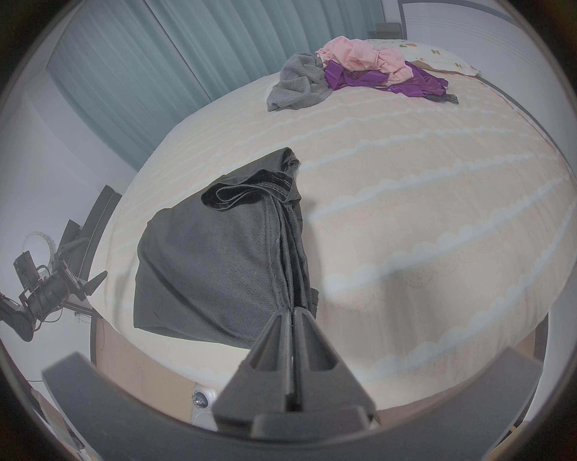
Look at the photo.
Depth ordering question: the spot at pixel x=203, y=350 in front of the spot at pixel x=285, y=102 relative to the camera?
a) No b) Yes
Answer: b) Yes
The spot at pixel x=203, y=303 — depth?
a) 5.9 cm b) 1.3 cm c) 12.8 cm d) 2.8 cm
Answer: c) 12.8 cm
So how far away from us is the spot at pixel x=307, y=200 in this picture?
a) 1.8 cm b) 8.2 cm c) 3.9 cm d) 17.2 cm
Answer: d) 17.2 cm
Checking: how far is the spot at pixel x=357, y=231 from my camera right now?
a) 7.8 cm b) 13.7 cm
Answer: b) 13.7 cm
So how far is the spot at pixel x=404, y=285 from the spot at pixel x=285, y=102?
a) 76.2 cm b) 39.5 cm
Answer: b) 39.5 cm
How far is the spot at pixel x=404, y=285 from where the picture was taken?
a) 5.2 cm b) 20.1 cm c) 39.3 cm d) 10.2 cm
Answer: d) 10.2 cm
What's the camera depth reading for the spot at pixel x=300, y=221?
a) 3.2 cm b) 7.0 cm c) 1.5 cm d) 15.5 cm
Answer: d) 15.5 cm
